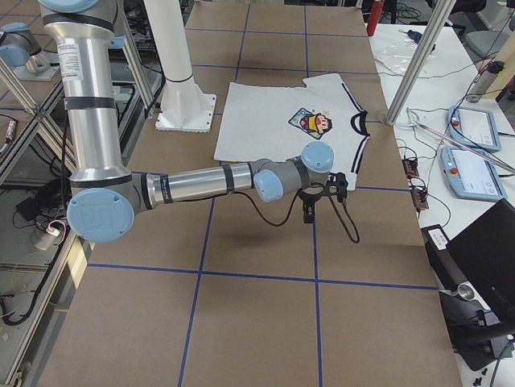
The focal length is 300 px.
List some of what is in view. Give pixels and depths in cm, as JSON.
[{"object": "black monitor stand", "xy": [478, 334], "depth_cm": 88.5}, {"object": "aluminium frame post", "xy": [437, 16], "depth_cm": 102.5}, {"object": "black laptop computer", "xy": [482, 254], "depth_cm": 88.0}, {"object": "grey water bottle", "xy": [487, 70], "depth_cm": 160.4}, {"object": "orange black adapter box", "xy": [409, 165], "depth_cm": 138.3}, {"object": "metal reacher grabber tool", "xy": [413, 118], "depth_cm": 162.0}]
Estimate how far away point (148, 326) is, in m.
0.921
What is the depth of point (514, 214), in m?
0.765
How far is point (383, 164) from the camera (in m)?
1.304
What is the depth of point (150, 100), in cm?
141.1
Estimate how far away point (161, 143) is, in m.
1.370
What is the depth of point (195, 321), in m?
0.934
